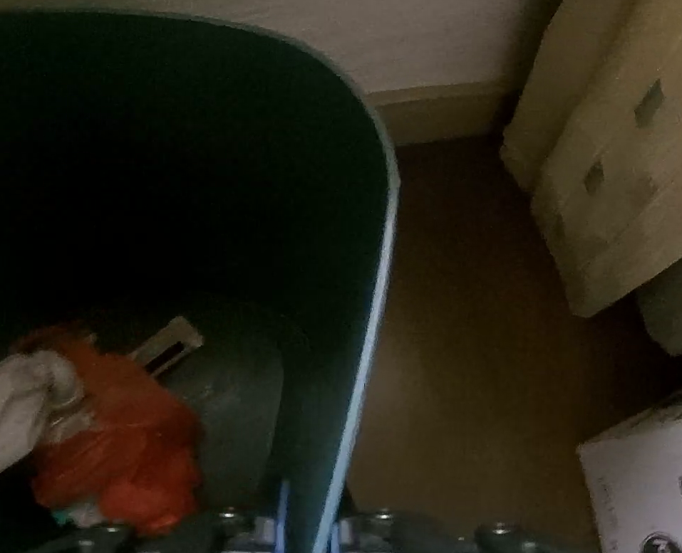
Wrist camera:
measured depth of point <678, 426>:
27 cm.
distance point <468, 389> to point <587, 17>:
29 cm.
front-most of point <468, 389>, point <162, 6>:
Point <162, 6>.
